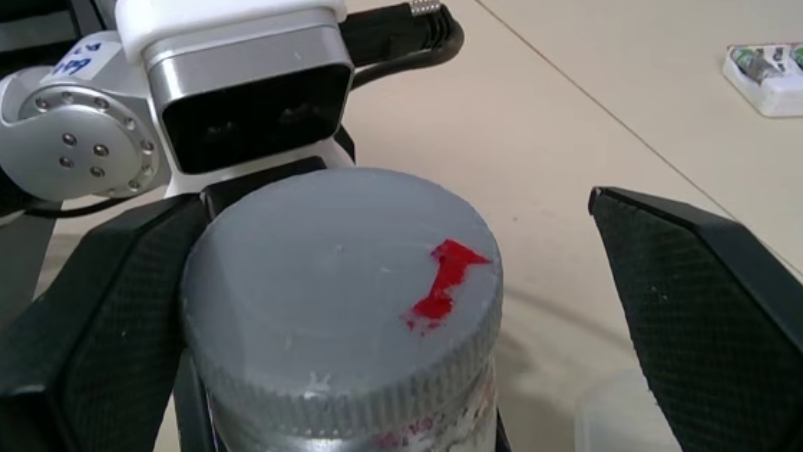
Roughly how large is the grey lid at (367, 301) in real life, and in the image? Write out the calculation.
Real size ≈ 4.4 cm
Opposite edges: (182, 301), (501, 301)
Size in pixels = 501 - 182 = 319 px
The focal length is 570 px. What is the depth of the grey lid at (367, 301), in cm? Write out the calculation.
Depth = focal length · real size / size in pixels = 570 · 4.4 / 319 = 7.9 cm
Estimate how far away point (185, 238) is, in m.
0.085
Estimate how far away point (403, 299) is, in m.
0.073
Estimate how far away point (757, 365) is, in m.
0.062
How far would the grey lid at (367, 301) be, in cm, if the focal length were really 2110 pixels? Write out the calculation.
Depth = focal length · real size / size in pixels = 2110 · 4.4 / 319 = 29.1 cm
